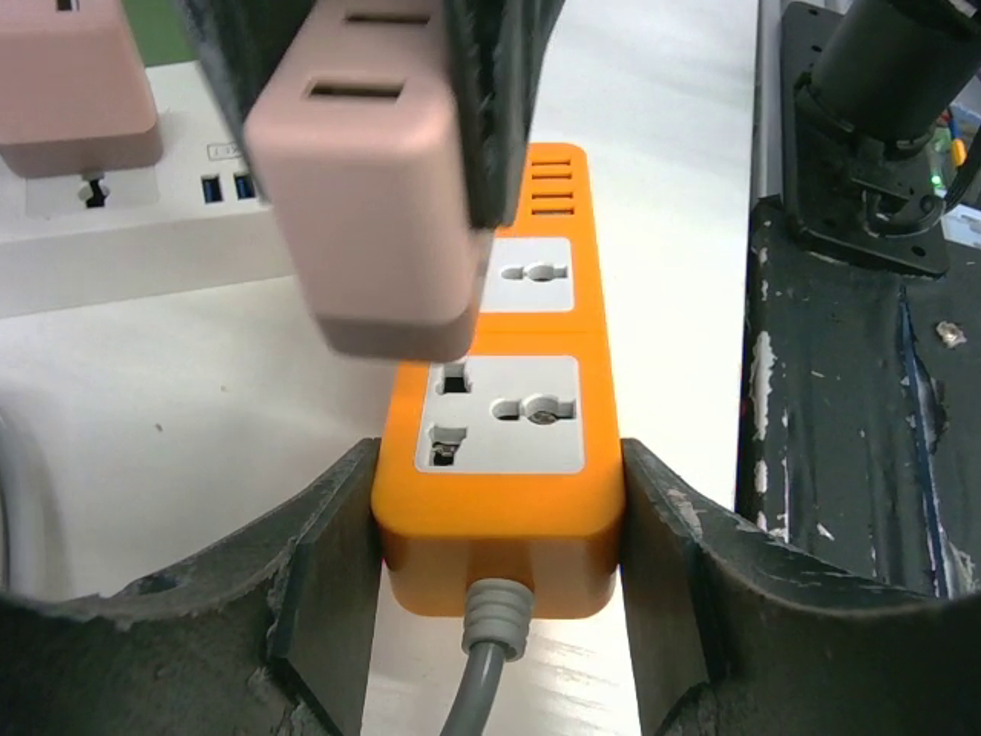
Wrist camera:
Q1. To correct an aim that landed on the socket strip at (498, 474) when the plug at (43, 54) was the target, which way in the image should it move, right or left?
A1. left

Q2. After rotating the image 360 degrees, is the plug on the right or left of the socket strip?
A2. left

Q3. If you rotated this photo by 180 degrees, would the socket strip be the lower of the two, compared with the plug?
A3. no

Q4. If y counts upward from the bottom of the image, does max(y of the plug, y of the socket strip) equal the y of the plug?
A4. yes

